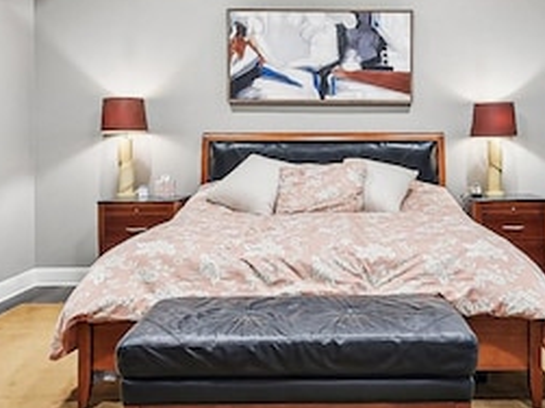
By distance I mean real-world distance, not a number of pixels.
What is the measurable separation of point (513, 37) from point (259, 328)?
3928mm

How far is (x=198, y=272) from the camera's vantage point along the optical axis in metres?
3.15

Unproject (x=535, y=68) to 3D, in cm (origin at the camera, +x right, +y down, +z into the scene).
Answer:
(225, -116, 518)

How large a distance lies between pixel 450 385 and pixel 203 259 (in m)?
1.36

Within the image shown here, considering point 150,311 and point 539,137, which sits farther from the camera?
point 539,137

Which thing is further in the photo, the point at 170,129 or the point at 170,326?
the point at 170,129

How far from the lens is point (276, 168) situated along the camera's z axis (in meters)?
4.76

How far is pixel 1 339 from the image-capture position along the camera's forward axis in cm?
419

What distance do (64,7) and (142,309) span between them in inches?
138

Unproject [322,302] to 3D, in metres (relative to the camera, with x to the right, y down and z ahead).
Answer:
(0.22, 0.41, 2.73)

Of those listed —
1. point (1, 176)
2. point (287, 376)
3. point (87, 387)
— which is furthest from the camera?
point (1, 176)

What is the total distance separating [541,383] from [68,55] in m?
4.50

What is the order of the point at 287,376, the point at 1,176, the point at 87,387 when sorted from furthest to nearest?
the point at 1,176
the point at 87,387
the point at 287,376

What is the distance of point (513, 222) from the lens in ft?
15.7

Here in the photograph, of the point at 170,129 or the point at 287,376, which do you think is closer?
the point at 287,376

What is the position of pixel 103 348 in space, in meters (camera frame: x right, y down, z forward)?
(-0.77, 0.66, 3.15)

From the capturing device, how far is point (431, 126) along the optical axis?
5.31 meters

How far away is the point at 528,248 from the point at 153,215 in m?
2.90

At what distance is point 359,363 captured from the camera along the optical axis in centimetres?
233

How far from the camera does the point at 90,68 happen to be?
5548mm

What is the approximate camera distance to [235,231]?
11.8 feet

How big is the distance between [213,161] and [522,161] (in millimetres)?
2607

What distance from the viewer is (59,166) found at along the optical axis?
5627 mm
